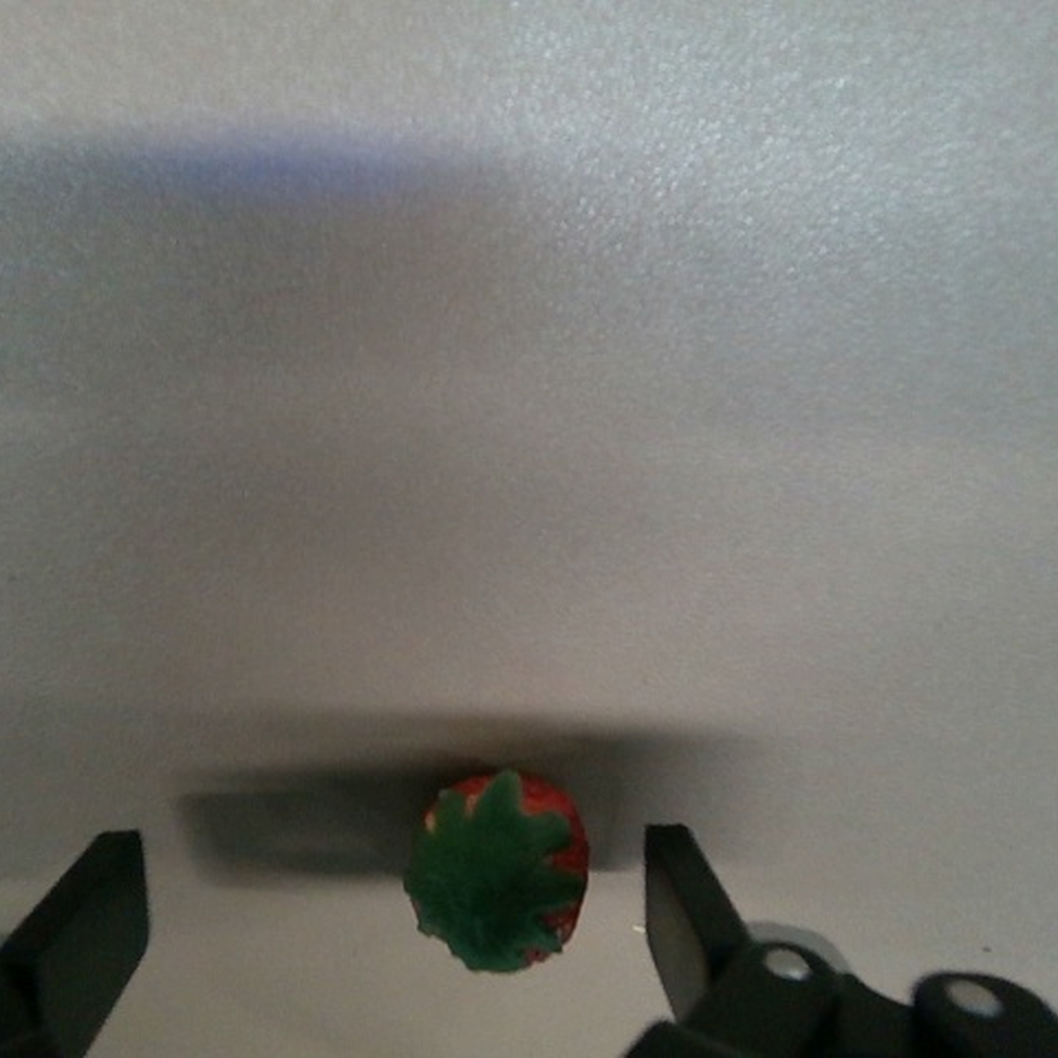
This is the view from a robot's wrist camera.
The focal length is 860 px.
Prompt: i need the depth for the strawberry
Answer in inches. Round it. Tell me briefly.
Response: 5 inches, roughly.

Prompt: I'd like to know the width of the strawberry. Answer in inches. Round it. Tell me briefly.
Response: Somewhere near 1 inch.

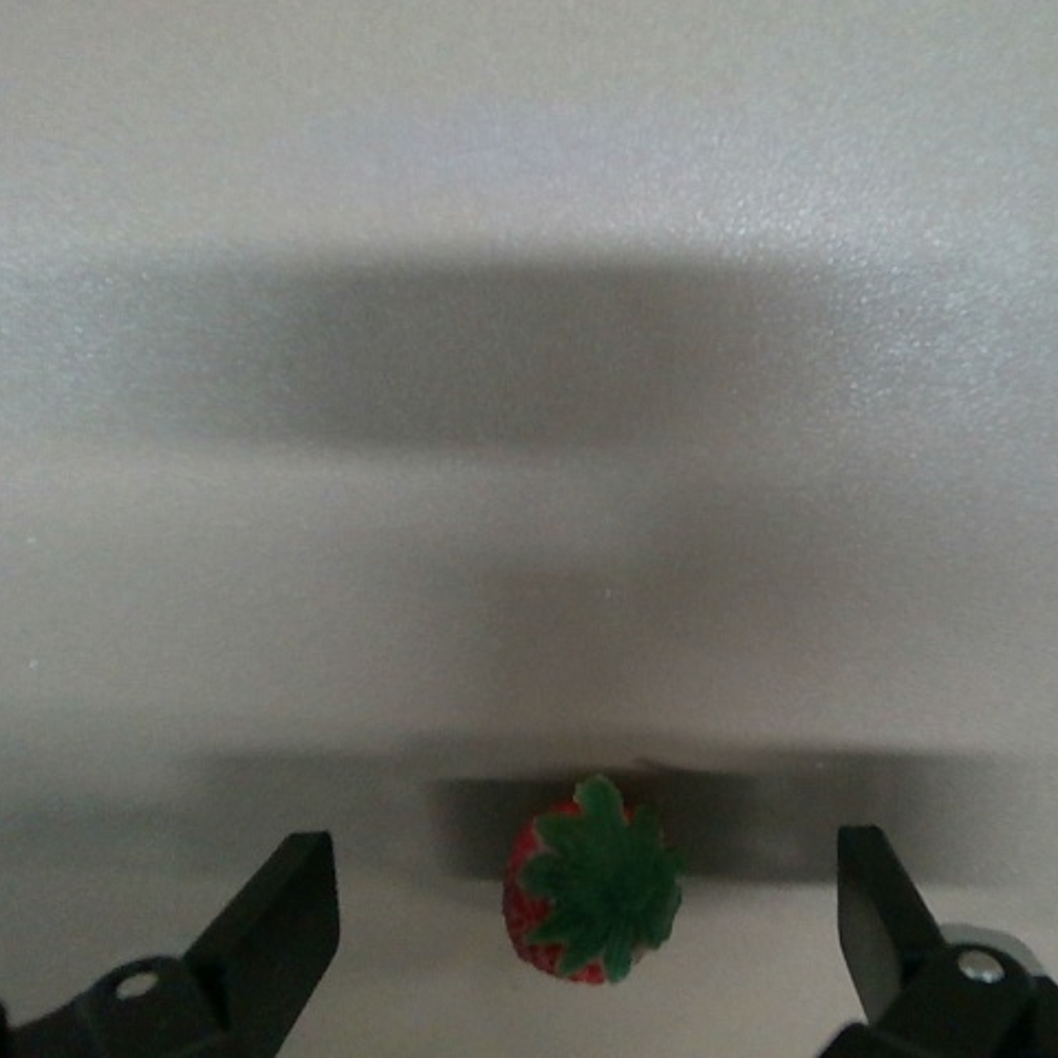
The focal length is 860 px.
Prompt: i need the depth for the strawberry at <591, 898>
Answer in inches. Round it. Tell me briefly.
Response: 6 inches, roughly.

